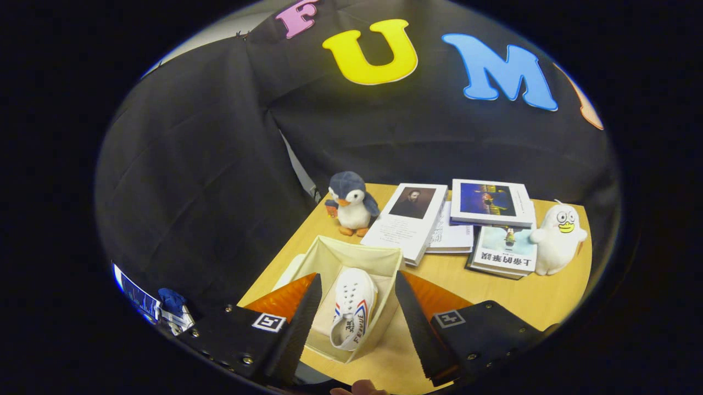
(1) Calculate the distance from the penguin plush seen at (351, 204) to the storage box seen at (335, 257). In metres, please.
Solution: 0.168
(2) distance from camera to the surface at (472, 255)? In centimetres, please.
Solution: 35.3
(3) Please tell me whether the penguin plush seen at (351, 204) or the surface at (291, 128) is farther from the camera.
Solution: surface at (291, 128)
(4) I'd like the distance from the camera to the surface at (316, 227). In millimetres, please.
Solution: 721
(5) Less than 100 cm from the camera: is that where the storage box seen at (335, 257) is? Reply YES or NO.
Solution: YES
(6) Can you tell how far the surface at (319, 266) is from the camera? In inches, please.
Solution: 15.6
